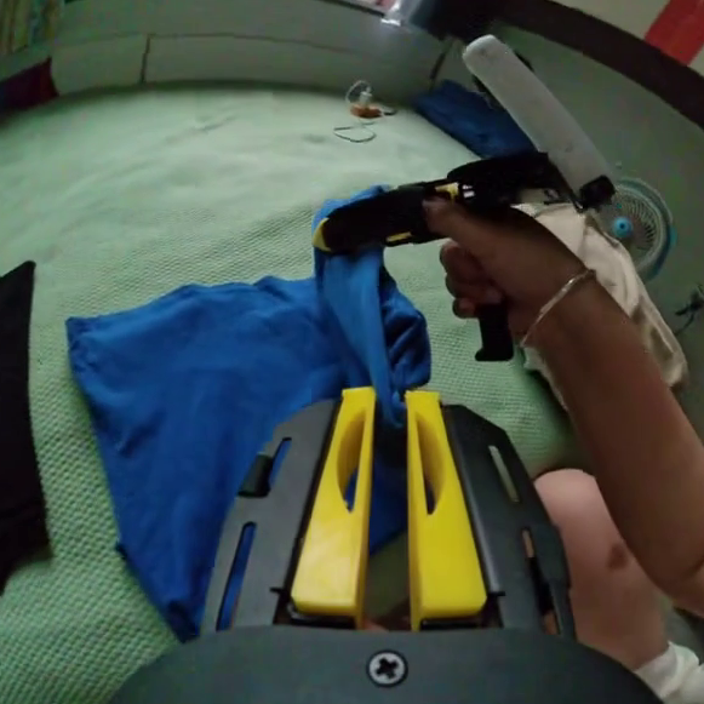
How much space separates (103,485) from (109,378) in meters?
0.125

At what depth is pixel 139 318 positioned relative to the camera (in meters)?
0.410

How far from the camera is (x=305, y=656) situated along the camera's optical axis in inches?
1.61

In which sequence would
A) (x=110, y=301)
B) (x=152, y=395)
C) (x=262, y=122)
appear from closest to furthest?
(x=152, y=395)
(x=110, y=301)
(x=262, y=122)

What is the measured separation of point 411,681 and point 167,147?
107.1cm

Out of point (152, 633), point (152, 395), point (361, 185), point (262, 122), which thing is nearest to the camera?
point (152, 633)

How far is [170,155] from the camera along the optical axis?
72.9cm

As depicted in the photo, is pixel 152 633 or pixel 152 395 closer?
pixel 152 633

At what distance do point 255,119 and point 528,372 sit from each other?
3.828 feet

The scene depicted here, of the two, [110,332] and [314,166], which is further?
[314,166]

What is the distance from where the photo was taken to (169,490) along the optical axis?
0.309 m

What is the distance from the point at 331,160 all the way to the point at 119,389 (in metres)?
0.836

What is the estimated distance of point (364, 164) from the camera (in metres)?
0.954

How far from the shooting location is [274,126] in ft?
3.303

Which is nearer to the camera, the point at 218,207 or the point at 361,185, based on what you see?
the point at 218,207

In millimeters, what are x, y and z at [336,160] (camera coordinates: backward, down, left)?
(-917, -556, 57)

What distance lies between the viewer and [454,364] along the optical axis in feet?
1.738

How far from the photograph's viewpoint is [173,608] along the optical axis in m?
0.245

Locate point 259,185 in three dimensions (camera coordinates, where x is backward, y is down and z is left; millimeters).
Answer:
(-712, -373, 209)

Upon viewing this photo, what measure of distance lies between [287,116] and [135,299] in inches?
40.74

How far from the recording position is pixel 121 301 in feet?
1.433

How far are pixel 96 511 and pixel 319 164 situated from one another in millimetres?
913

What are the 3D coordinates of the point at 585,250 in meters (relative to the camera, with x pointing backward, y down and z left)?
(-0.539, -0.212, -0.433)
